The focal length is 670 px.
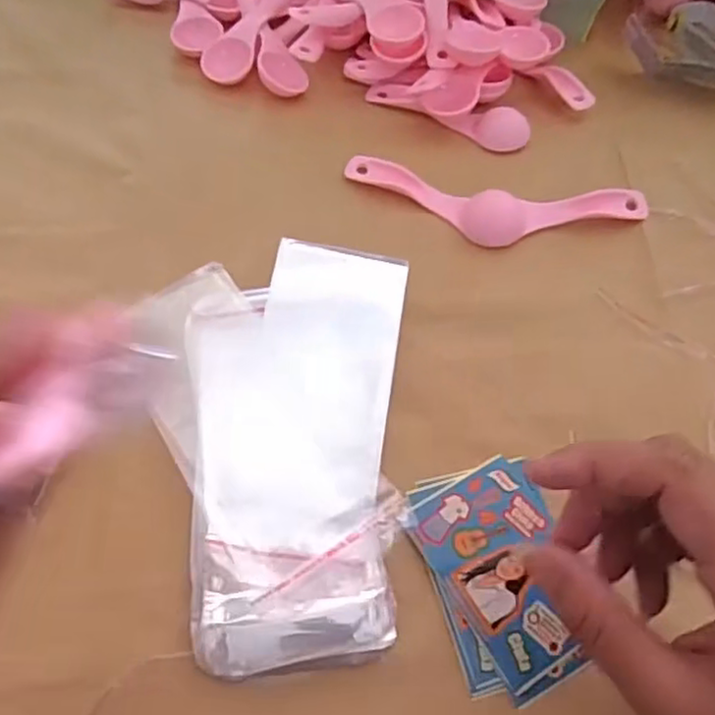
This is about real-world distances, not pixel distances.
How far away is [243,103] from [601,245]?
0.832 ft

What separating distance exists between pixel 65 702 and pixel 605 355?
1.015ft

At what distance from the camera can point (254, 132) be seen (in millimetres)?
441

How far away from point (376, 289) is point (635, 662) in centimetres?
21.6

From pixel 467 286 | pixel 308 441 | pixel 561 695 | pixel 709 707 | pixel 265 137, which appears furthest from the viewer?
pixel 265 137

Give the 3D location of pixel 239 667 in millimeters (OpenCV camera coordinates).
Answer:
(-50, 131, 284)

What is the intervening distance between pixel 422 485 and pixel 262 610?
0.319 feet

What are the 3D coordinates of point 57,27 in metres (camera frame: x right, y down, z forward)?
(-0.222, -0.244, 0.496)

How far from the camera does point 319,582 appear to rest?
0.957ft

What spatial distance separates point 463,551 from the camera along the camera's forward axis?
31.5 cm

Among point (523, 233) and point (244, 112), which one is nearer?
point (523, 233)

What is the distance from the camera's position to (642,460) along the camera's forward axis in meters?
0.218

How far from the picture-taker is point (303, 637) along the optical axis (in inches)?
11.31

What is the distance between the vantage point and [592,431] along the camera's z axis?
347 millimetres

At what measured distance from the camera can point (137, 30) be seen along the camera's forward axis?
492 millimetres

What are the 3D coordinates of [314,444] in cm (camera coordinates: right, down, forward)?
(-2.1, 4.2, 32.6)

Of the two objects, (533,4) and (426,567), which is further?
(533,4)

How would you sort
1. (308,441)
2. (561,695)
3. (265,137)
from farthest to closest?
(265,137) > (308,441) > (561,695)

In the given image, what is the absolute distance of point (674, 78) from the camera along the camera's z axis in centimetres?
48.3

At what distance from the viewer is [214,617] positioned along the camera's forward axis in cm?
28.6

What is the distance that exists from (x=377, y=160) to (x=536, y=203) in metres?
0.103

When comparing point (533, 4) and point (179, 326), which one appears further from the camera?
point (533, 4)

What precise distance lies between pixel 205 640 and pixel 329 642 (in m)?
0.052
